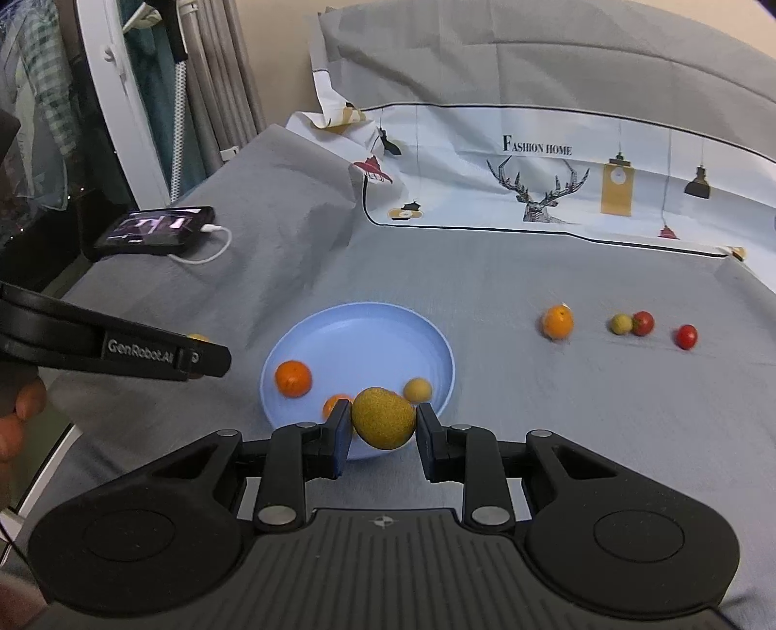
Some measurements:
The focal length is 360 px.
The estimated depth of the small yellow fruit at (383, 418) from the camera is 128 mm.
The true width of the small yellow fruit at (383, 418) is 25 mm.
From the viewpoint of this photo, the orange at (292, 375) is 352 mm away.
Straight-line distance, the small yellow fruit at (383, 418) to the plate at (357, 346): 276 mm.
